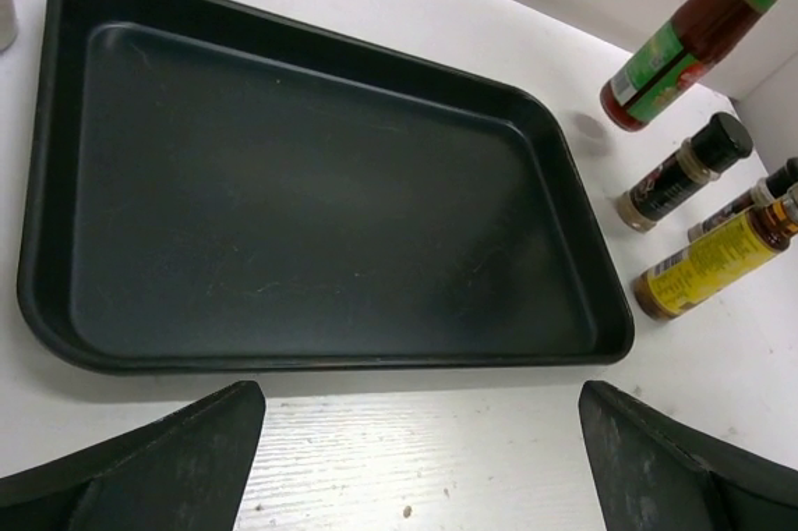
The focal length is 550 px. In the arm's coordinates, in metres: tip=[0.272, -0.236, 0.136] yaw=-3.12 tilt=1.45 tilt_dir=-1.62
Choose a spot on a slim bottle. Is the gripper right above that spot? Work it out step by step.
Slim bottle: pixel (702, 32)
Going straight down, the gripper lands at: (291, 498)
Gap right in the image ≈ 0.211 m
Gap up in the image ≈ 0.324 m
Image right, in the arm's axes = (cos(yaw), sin(yaw)) = (cos(-3.12), sin(-3.12)) = (-1.000, -0.022)
Image up, in the arm's axes = (-sin(yaw), cos(yaw)) = (0.022, -1.000)
Move = gap right × image right + gap up × image up = 0.211 × (-1.000, -0.022) + 0.324 × (0.022, -1.000) = (-0.204, -0.329) m
New position = tip + move = (0.272, -0.236) + (-0.204, -0.329) = (0.068, -0.565) m
Distance to move = √((-0.204)² + (-0.329)²) = 0.387 m
Lined up (within 0.02 m)? 0.387 ≥ 0.02, so no
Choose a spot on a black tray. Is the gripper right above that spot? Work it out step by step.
Black tray: pixel (265, 193)
Going straight down, the gripper lands at: (291, 498)
Gap right in the image ≈ -0.040 m
Gap up in the image ≈ 0.164 m
Image right, in the arm's axes = (cos(yaw), sin(yaw)) = (cos(-3.12), sin(-3.12)) = (-1.000, -0.022)
Image up, in the arm's axes = (-sin(yaw), cos(yaw)) = (0.022, -1.000)
Move = gap right × image right + gap up × image up = -0.040 × (-1.000, -0.022) + 0.164 × (0.022, -1.000) = (0.044, -0.163) m
New position = tip + move = (0.272, -0.236) + (0.044, -0.163) = (0.316, -0.399) m
Distance to move = √(0.044² + (-0.163)²) = 0.169 m
Lined up (within 0.02 m)? 0.169 ≥ 0.02, so no
